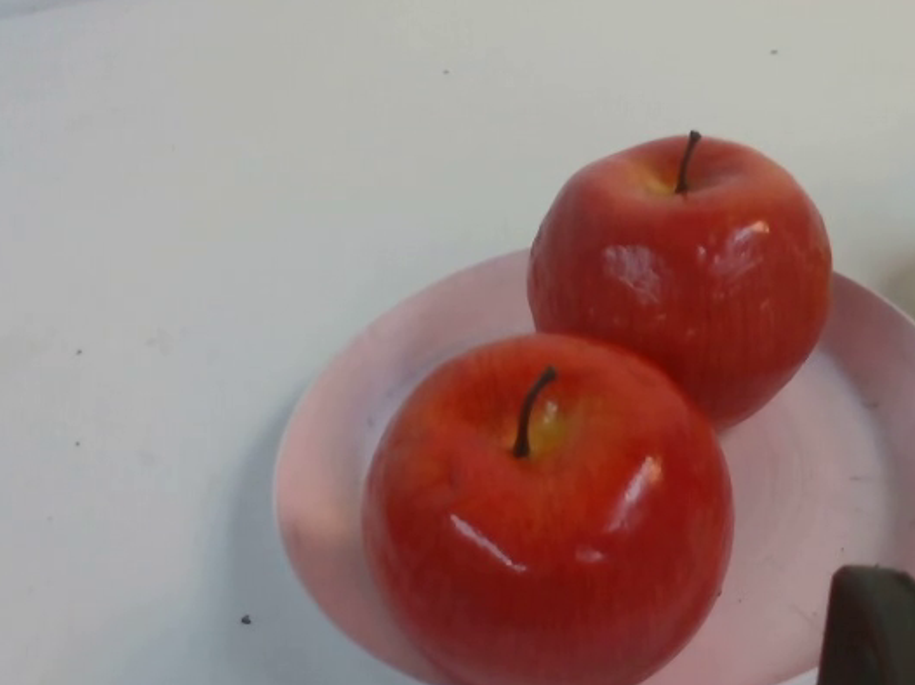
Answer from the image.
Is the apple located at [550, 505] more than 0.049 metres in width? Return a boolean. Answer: True
